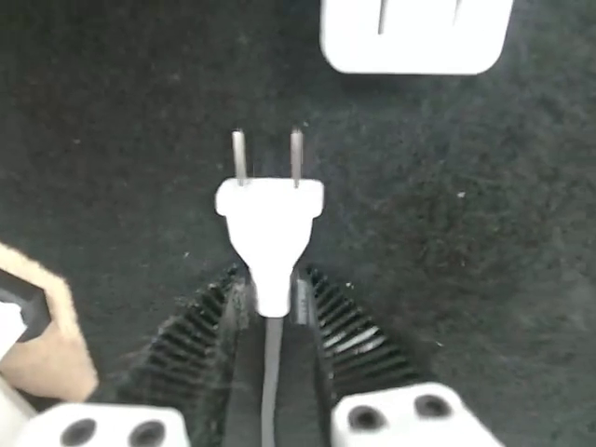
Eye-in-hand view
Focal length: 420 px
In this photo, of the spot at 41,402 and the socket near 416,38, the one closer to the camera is the socket near 416,38.
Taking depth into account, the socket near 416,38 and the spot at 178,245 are 3.0 inches apart.
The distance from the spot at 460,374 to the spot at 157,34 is 5.1 inches.
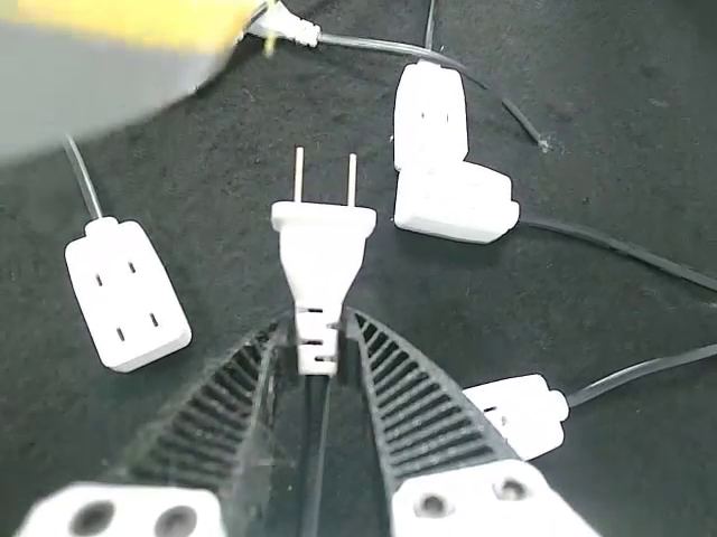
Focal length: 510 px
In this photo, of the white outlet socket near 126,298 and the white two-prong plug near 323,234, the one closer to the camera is the white two-prong plug.
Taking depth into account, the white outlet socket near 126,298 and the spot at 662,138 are 11.2 inches apart.
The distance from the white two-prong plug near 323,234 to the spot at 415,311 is 4.1 inches.
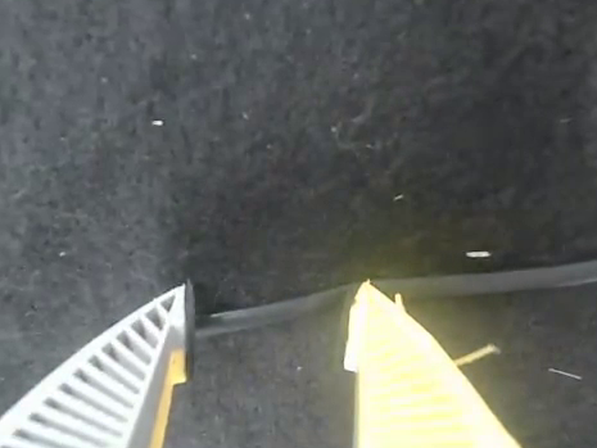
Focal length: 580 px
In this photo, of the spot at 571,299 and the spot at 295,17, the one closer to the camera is the spot at 295,17.
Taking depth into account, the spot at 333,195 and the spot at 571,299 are 2.2 inches apart.
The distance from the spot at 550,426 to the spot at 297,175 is 3.5 inches.
